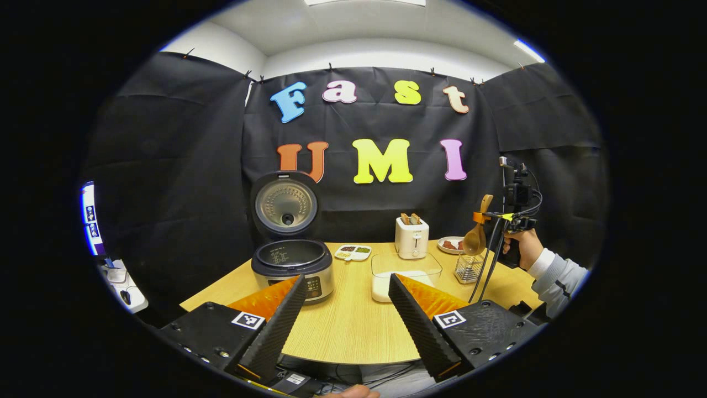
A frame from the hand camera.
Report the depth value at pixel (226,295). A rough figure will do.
35 cm
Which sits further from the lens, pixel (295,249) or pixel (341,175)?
Pixel (341,175)
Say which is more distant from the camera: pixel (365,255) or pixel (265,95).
Pixel (265,95)
